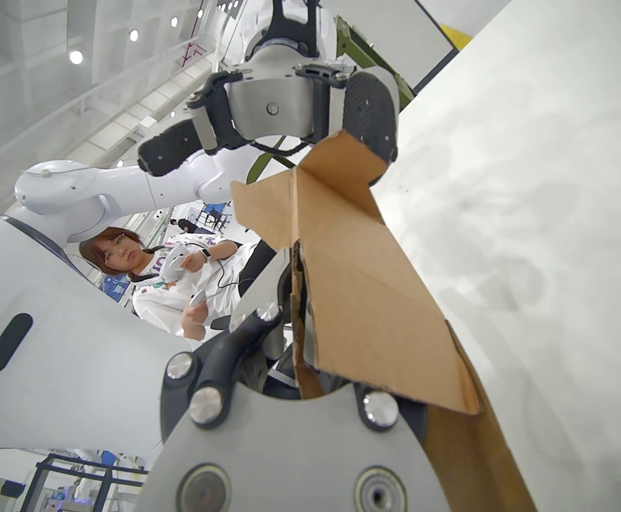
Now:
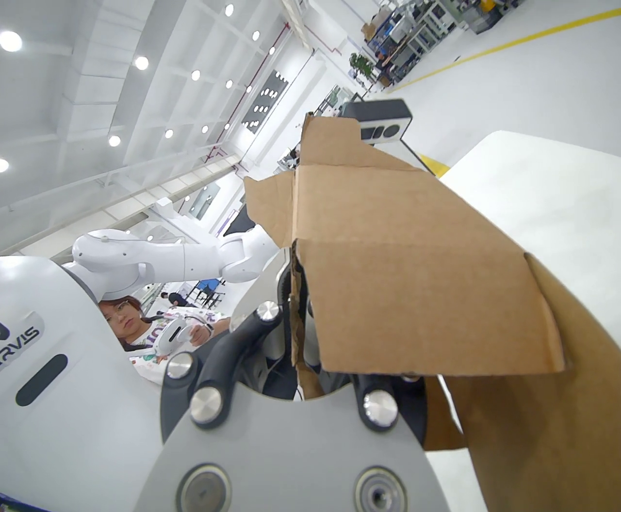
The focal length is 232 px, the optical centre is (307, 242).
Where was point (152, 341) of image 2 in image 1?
[158, 270]
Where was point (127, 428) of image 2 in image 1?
[126, 367]
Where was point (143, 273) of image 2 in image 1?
[108, 207]
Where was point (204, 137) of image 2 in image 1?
[175, 33]
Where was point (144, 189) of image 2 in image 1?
[123, 110]
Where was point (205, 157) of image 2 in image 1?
[182, 59]
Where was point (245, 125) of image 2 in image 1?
[222, 8]
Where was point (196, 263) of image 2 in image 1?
[165, 186]
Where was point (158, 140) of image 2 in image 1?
[124, 46]
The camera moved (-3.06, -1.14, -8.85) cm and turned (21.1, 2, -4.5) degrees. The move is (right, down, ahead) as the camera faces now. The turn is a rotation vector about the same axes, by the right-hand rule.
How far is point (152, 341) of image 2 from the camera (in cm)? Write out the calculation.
Same point in image 1: (158, 270)
Lens distortion: too large to triangulate
Depth by eye ≈ 87.4 cm
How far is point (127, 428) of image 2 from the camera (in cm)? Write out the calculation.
Same point in image 1: (126, 367)
Lens distortion: too large to triangulate
Depth by eye ≈ 33.0 cm
